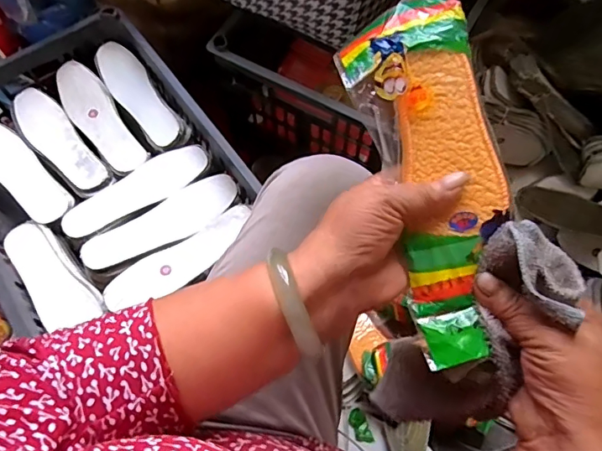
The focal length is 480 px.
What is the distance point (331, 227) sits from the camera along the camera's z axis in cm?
30.2

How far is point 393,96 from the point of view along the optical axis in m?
0.329

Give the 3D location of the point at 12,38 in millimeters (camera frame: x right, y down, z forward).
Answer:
(-576, -374, 937)

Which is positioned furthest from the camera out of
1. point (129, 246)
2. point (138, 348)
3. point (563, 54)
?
point (563, 54)

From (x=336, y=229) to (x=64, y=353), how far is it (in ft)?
0.601

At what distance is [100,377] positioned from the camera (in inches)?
10.97

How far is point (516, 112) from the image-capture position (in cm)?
80.7

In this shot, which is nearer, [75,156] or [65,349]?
[65,349]

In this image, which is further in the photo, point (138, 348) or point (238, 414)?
point (238, 414)

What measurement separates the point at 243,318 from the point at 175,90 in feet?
1.723

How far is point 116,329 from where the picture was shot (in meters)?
0.299

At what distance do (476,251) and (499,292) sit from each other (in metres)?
0.030

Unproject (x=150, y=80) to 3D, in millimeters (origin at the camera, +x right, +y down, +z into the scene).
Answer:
(-244, -235, 769)

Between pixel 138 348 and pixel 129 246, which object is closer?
pixel 138 348

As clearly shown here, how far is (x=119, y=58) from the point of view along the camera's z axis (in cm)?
78.0

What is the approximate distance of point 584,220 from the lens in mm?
836

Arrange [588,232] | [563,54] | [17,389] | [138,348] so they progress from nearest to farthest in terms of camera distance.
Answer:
[17,389] < [138,348] < [588,232] < [563,54]

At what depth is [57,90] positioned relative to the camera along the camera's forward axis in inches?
30.33

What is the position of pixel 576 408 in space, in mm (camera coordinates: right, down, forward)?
(148, 99, 264)

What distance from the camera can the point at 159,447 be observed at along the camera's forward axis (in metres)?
0.243

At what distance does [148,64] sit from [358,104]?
21.53 inches

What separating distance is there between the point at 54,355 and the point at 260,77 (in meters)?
0.563

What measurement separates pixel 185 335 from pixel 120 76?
2.050 feet
